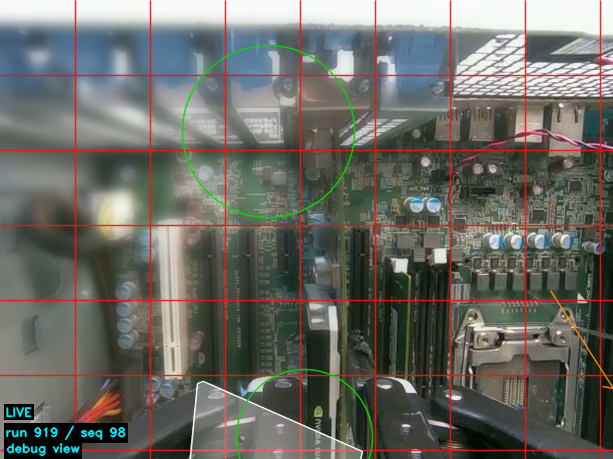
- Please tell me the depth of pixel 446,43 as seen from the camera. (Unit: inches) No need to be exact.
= 4
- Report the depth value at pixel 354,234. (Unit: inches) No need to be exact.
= 8
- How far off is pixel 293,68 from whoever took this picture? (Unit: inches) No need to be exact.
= 4
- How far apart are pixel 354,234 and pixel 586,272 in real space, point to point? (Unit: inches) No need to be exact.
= 6
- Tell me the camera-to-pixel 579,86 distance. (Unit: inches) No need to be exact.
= 6
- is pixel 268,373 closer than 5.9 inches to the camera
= No.
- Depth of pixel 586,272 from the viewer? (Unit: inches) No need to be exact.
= 9
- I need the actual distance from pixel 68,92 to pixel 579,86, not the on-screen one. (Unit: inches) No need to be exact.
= 7
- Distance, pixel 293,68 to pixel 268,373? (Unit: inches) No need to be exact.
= 7
